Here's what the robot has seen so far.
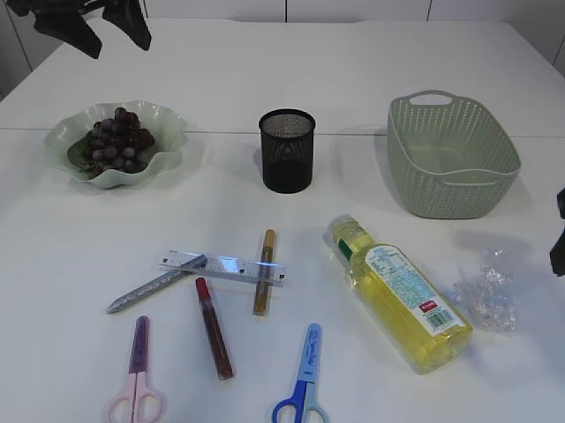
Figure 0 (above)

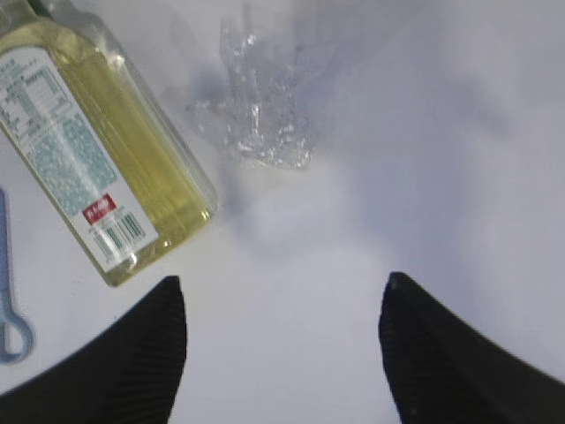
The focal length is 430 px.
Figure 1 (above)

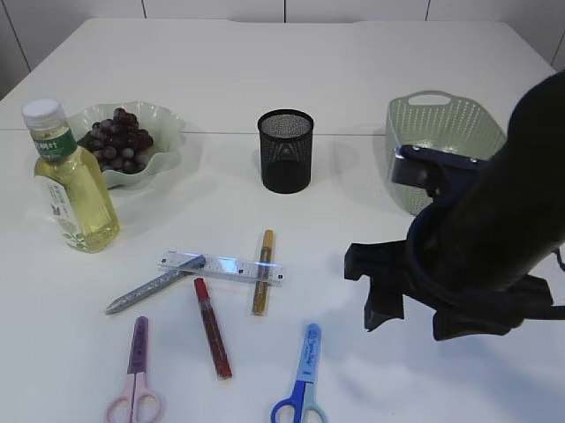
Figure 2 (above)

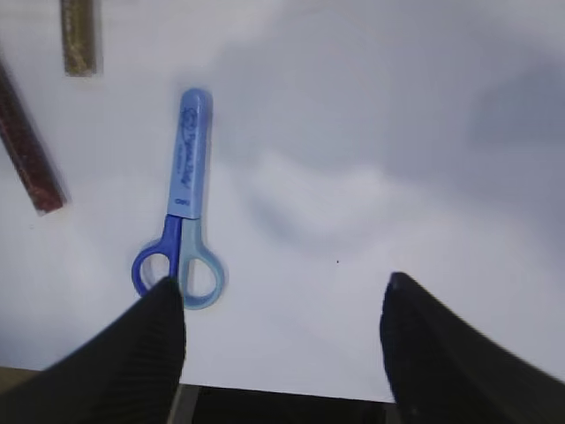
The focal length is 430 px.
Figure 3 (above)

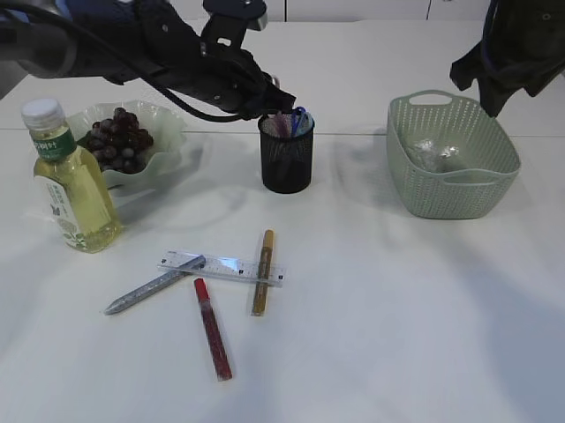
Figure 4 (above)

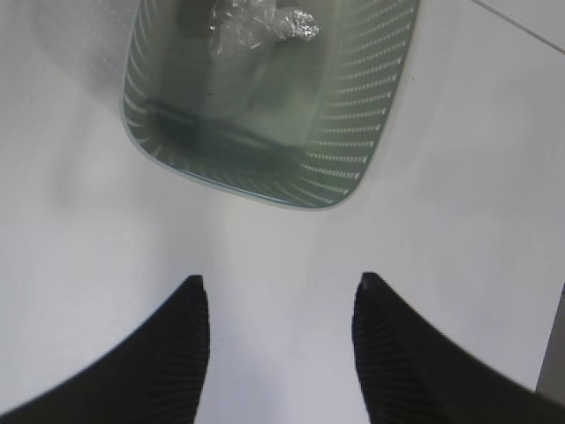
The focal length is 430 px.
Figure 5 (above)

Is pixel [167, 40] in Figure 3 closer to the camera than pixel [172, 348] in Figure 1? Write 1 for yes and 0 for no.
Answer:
0
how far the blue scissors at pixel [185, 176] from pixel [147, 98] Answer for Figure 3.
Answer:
Around 49 mm
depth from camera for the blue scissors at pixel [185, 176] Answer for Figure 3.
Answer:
Around 230 mm
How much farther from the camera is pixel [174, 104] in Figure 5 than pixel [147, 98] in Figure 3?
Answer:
76 mm
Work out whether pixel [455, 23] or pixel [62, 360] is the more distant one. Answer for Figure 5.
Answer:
Pixel [455, 23]
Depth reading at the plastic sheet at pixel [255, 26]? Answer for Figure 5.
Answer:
Around 302 mm
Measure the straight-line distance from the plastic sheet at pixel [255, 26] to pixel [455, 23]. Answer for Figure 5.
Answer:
Around 195 mm
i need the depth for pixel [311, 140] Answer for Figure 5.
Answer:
Around 344 mm
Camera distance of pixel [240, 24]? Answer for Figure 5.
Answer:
Around 304 mm
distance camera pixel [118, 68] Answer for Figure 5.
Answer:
Around 305 mm
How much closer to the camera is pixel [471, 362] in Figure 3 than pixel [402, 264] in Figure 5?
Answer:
309 mm
